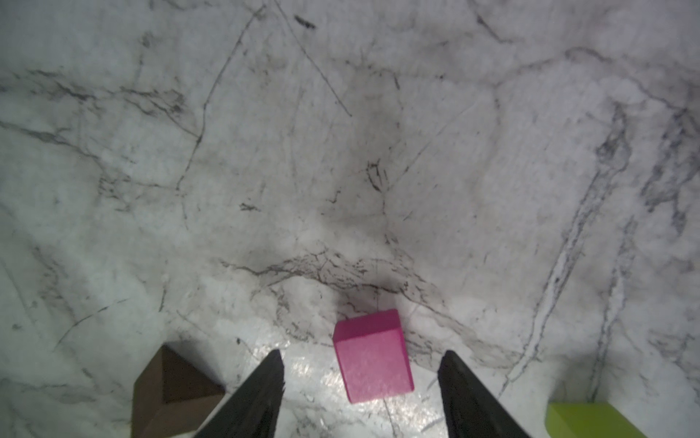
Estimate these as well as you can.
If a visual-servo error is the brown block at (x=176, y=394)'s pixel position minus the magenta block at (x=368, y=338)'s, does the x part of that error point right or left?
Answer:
left
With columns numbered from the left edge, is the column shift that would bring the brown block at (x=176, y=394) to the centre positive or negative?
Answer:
positive
